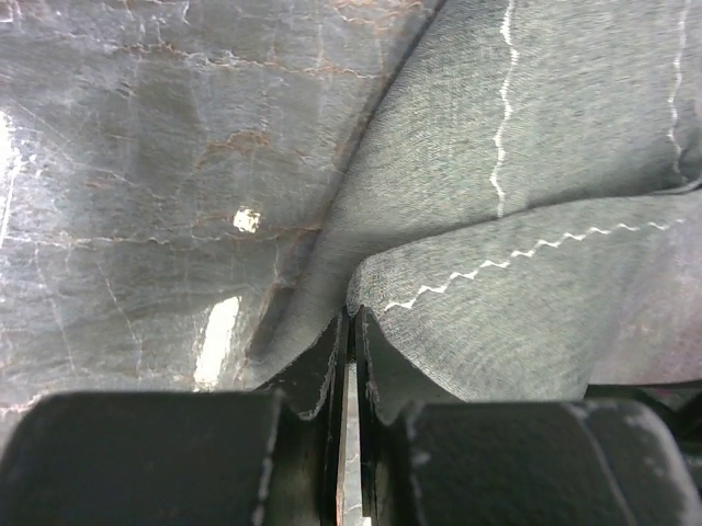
the point at x=171, y=100 distance from viewpoint (centimeters): 13.5
the point at x=406, y=79 depth value (centimeters): 16.4
distance between the point at x=171, y=100 and the point at x=463, y=225 (centimeters): 13.8
spatial distance the point at x=169, y=16 to the point at x=144, y=41 (centimeters): 1.1
the point at x=144, y=41 or the point at x=463, y=225 in front: point at x=144, y=41
